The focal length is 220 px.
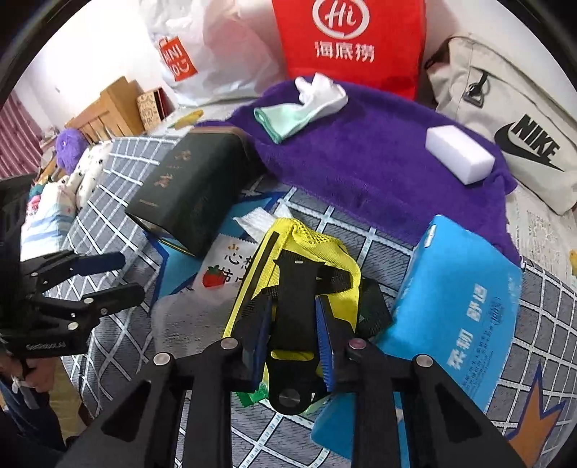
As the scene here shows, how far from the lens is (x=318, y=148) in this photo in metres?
0.240

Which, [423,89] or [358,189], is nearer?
[358,189]

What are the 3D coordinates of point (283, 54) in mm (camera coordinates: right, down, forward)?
(-16, -339, 285)

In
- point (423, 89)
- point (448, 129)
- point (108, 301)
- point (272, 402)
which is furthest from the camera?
point (423, 89)

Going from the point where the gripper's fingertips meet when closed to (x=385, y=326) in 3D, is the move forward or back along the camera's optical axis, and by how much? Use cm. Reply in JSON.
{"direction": "back", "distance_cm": 2.3}

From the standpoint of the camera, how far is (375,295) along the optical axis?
124 millimetres

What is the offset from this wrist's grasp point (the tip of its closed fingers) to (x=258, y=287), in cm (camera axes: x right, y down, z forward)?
(-2.3, -1.0, 0.7)

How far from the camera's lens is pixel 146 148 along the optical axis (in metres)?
0.298

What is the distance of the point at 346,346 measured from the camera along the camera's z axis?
78 mm

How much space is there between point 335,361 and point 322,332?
2.2cm

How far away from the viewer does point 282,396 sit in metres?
0.090

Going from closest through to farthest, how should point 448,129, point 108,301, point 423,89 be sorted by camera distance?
1. point 108,301
2. point 448,129
3. point 423,89

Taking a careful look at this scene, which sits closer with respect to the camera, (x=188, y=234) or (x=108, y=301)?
(x=108, y=301)

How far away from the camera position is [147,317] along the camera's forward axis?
171 millimetres

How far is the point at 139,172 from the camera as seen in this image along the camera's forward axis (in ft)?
0.933

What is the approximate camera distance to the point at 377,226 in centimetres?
18.1

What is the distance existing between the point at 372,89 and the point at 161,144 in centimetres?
34.0

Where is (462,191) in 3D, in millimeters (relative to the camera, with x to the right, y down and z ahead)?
(187, -59, 189)

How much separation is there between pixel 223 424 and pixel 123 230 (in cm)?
29.1

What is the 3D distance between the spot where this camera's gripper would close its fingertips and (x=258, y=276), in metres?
0.031

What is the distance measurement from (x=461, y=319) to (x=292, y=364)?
92 millimetres

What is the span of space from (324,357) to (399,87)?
0.358m

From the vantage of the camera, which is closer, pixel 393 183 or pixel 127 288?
pixel 127 288

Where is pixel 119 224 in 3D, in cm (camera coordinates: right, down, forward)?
(-24.3, -2.9, 24.1)

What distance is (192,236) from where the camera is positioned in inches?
6.88

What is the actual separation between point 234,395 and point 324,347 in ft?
0.331

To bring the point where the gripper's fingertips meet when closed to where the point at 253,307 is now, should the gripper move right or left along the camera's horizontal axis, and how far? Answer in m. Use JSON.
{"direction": "left", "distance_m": 0.021}
